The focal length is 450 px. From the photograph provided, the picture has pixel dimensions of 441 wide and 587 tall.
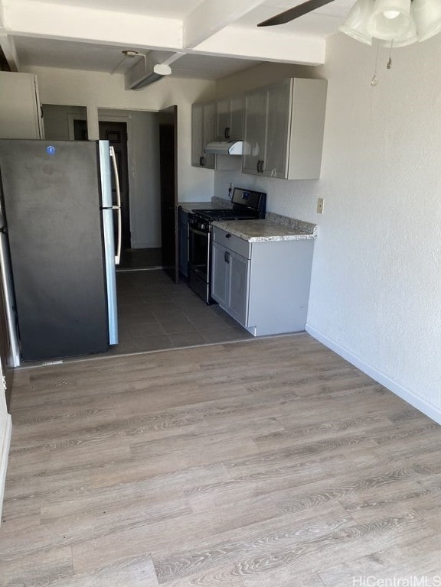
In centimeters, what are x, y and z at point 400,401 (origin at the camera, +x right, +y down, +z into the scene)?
(120, 72, 302)

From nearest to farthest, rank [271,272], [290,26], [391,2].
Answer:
[391,2]
[290,26]
[271,272]

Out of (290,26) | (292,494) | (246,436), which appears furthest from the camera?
(290,26)

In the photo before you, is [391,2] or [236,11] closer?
[391,2]

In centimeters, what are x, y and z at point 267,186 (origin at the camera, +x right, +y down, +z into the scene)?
(48, -110, 466)

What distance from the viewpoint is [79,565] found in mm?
1768

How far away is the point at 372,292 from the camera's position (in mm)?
3271

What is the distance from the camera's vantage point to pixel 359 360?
11.4 feet

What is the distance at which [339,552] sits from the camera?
1.85 m

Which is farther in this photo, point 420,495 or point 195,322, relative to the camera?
point 195,322

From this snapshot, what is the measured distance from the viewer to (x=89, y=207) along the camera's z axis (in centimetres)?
326

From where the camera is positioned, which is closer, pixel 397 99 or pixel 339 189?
pixel 397 99

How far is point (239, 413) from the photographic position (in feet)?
9.38

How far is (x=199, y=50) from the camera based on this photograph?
10.8 feet

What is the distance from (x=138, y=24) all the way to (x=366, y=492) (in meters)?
3.23

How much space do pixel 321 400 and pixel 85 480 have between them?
1.55m

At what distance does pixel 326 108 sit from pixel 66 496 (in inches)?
128

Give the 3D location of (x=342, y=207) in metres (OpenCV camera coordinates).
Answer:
(0.95, -0.67, 3.53)

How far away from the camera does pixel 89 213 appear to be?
327cm

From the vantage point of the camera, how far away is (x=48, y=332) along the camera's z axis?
3428mm

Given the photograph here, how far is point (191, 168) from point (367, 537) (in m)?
5.02

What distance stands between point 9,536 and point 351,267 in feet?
9.03

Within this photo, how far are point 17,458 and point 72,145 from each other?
2021 mm
